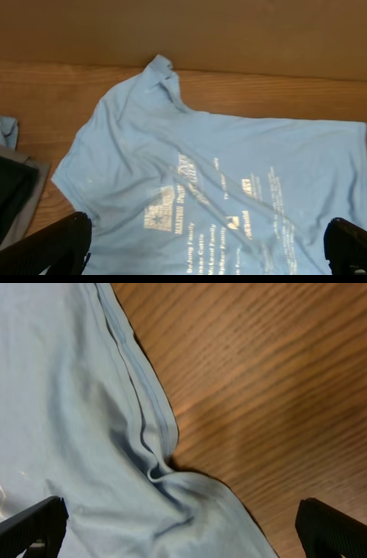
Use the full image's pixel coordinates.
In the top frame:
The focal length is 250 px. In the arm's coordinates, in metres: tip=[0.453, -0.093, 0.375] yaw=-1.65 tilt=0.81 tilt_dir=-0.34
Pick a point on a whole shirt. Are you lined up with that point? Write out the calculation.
Whole shirt: at (216, 176)
Spot straight below the gripper: (153, 220)
Error right in the image ≈ 0.117 m
Error up in the image ≈ 0.086 m
Image right, in the arm's axes = (cos(yaw), sin(yaw)) = (cos(-1.65), sin(-1.65)) = (-0.079, -0.997)
Image up, in the arm's axes = (-sin(yaw), cos(yaw)) = (0.997, -0.079)
Move = error right × image right + error up × image up = 0.117 × (-0.079, -0.997) + 0.086 × (0.997, -0.079) = (0.076, -0.123) m
Target = tip + move = (0.453, -0.093) + (0.076, -0.123) = (0.529, -0.216) m
Distance to move = √(0.076² + (-0.123)²) = 0.145 m
Lined up (within 0.02 m)? 0.145 ≥ 0.02, so no
